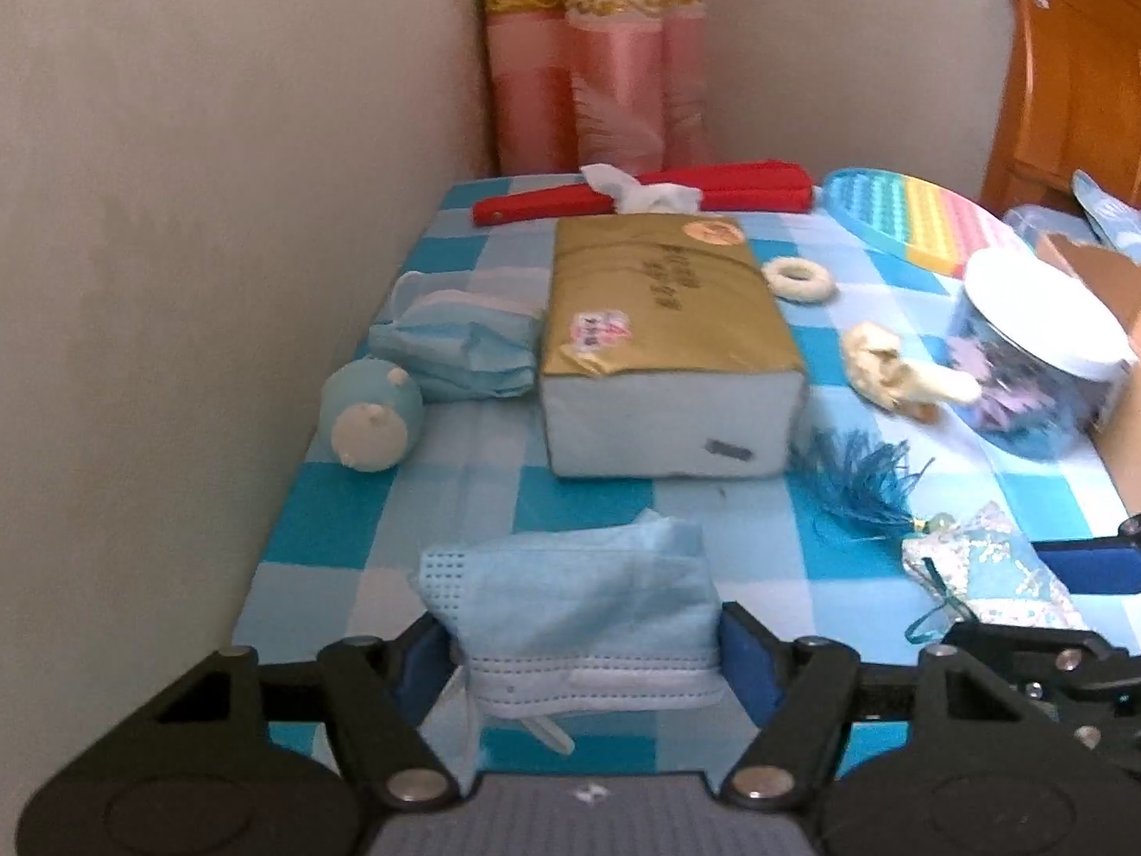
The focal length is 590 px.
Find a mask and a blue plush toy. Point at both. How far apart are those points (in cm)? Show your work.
Mask: at (463, 343), depth ≈ 25.6 cm
Blue plush toy: at (371, 401), depth ≈ 22.2 cm
Gap in the image plane ≈ 4.2 cm
Depth gap = 25.6 - 22.2 = 3.4 cm
Straight-line distance = sqrt(gap in the image plane^2 + depth gap^2) = sqrt(4.2^2 + 3.4^2) = 5.4 cm
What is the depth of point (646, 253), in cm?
24.8
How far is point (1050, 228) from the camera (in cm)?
75.5
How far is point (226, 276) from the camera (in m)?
0.189
